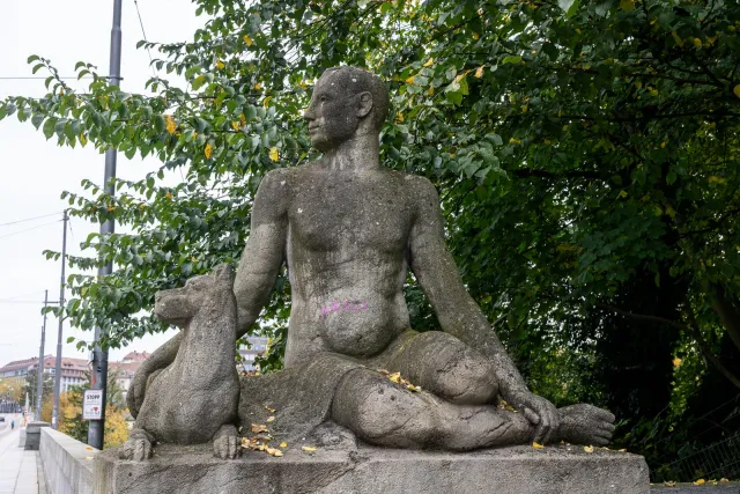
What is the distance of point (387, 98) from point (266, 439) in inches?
79.3

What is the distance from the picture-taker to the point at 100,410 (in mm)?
15609

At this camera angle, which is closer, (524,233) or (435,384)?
(435,384)

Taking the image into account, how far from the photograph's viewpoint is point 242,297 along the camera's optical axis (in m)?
4.87

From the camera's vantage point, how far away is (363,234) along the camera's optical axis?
15.9 feet

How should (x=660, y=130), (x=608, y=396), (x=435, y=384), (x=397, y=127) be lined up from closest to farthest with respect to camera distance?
1. (x=435, y=384)
2. (x=397, y=127)
3. (x=660, y=130)
4. (x=608, y=396)

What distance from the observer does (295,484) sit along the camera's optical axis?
392cm

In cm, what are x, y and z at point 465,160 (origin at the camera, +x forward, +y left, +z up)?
(769, -77, 70)

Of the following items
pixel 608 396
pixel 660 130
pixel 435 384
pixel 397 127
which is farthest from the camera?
pixel 608 396

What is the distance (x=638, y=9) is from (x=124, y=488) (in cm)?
607

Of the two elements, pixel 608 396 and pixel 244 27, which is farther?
pixel 608 396

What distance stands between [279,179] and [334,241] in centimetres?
46

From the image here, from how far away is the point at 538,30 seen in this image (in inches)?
328

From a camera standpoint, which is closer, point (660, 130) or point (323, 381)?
point (323, 381)

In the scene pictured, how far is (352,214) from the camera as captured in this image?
4.87 meters

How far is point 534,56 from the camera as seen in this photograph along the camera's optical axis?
8320 mm

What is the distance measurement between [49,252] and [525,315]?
6.27 meters

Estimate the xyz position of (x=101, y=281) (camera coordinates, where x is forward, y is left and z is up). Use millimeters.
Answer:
(11180, 3144, -406)

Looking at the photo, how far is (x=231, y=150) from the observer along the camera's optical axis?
8.79 metres

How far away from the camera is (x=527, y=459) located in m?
4.15

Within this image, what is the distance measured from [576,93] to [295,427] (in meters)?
6.57

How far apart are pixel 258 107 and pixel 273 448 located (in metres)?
4.91

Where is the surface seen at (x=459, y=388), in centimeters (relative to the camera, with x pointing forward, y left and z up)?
(418, -39, -62)
